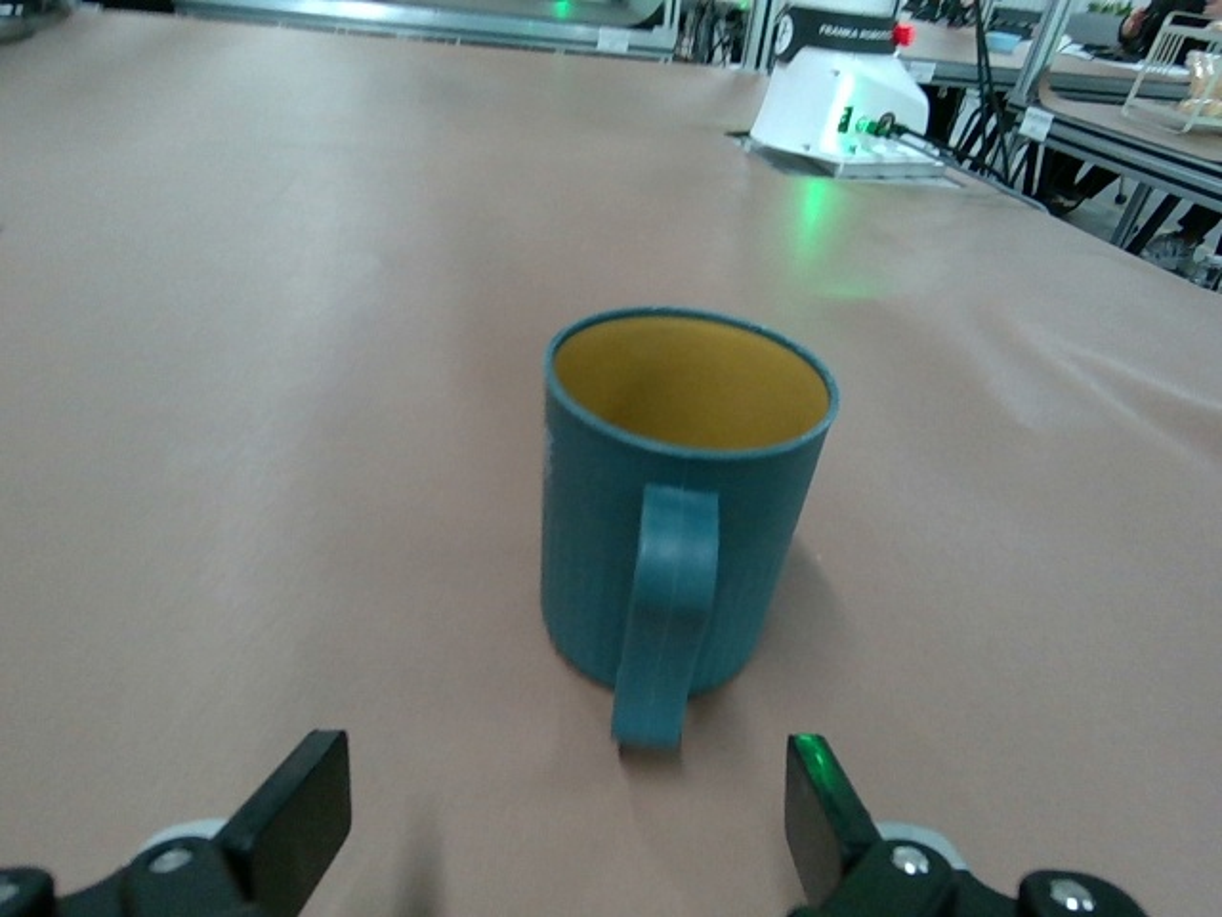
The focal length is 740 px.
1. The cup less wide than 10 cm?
Yep.
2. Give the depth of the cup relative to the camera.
24.0 cm.
